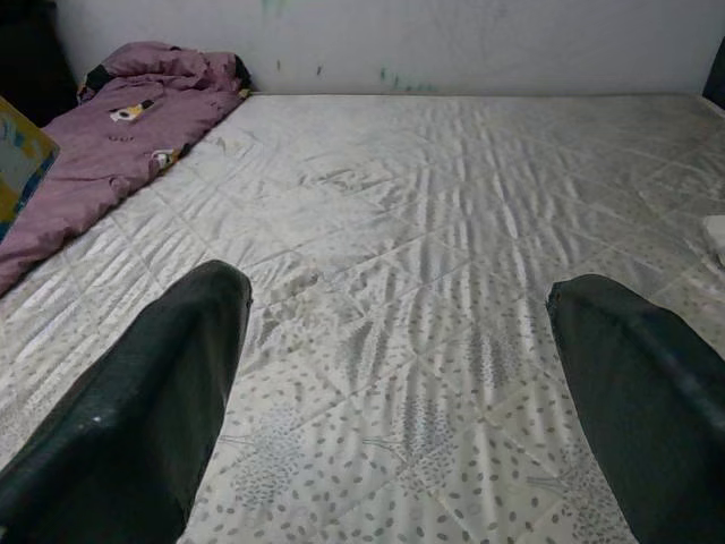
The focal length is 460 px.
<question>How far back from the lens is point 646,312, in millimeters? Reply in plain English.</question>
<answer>The distance from the camera to point 646,312 is 77 mm.</answer>
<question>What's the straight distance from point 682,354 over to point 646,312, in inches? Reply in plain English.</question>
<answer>Point 646,312 lies at a distance from point 682,354 of about 0.4 in.</answer>
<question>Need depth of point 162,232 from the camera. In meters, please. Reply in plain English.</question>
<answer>Measured from the camera, point 162,232 is 0.775 m away.</answer>
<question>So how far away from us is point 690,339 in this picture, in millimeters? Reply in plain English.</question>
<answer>From the lens, point 690,339 is about 70 mm away.</answer>
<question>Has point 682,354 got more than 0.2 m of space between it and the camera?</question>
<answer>no</answer>
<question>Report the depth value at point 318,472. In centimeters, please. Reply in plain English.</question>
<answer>The range from the camera to point 318,472 is 42.6 cm.</answer>
